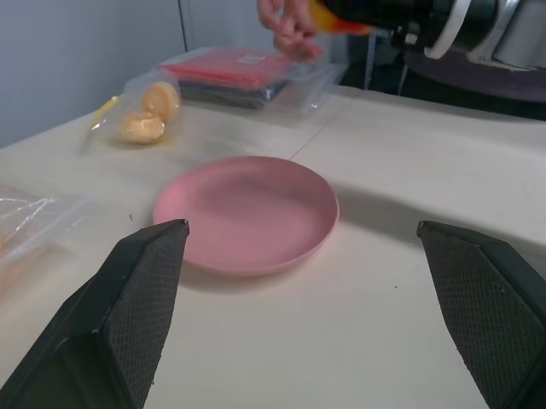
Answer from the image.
the camera and the red flat packet at (229, 72) more than 130 centimetres apart?
(a) No (b) Yes
Answer: a
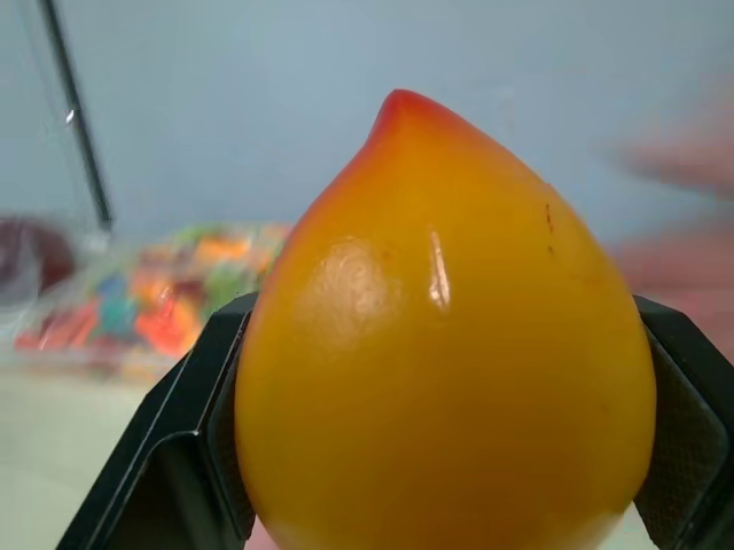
the camera and the fruit at (443, 338) more than 11 centimetres apart?
(a) Yes (b) No
Answer: b
